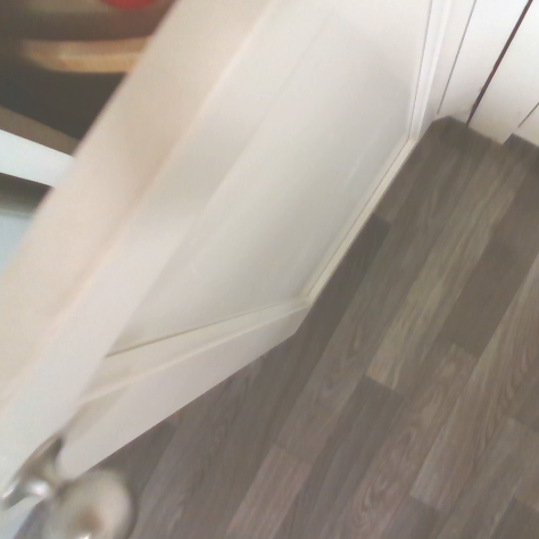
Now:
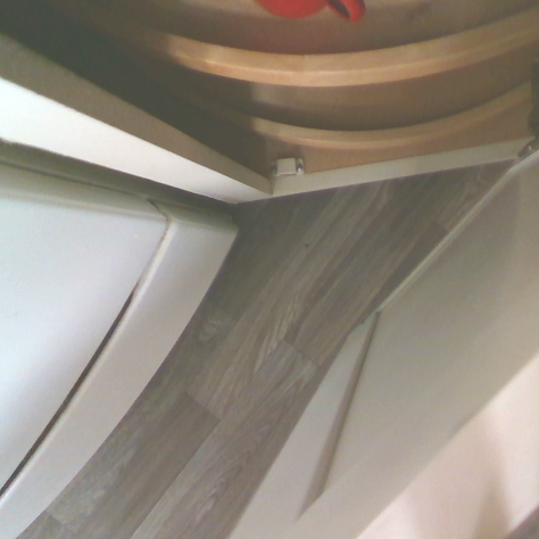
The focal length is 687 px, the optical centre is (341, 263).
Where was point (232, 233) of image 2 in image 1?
hidden
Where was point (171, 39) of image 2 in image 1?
[26, 43]
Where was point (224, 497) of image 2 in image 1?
[193, 503]
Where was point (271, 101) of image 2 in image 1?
hidden
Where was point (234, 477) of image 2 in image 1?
[199, 482]
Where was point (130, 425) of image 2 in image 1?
hidden
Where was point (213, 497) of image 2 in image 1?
[181, 505]
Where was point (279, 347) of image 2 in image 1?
hidden
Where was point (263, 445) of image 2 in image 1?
[222, 445]
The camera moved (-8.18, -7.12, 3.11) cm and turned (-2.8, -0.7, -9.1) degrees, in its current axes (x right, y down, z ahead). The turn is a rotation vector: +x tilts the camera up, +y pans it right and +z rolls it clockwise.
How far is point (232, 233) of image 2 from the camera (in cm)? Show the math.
In image 1: hidden, so can't triangulate
Depth by eye ≈ 83.3 cm
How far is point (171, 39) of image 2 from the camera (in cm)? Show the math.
In image 1: (26, 43)
Lens distortion: small
Without the rotation = (26, 43) rotated by (2.8, 0.7, 9.1) degrees = (72, -41)
Shift in x = 72 - 171 = -99 px
Pixels from centre = 72 - 341 = -269 px
Depth = (focal length · move right - pixels from centre · move ahead) / shift = (687 · (-8.18) - (-269) · 3.11) / (-99) = (-5619.66 - (-836.59)) / (-99) = -4783.07 / (-99) = 48.3 cm
